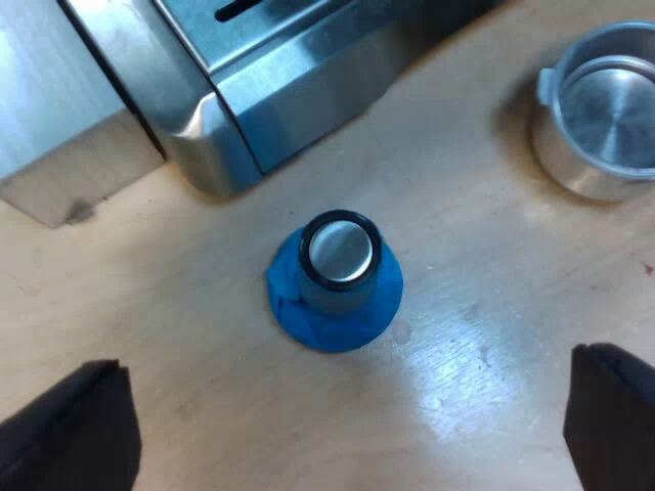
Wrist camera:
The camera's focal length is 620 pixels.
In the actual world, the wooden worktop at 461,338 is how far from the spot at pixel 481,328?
9 millimeters
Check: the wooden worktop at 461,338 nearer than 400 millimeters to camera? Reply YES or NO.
YES
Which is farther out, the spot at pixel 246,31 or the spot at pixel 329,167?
The spot at pixel 329,167 is the farther one.
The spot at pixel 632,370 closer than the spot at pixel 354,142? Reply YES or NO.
YES
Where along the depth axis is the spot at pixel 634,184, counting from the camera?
Around 223 millimeters.
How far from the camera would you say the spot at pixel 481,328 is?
242 millimeters from the camera.
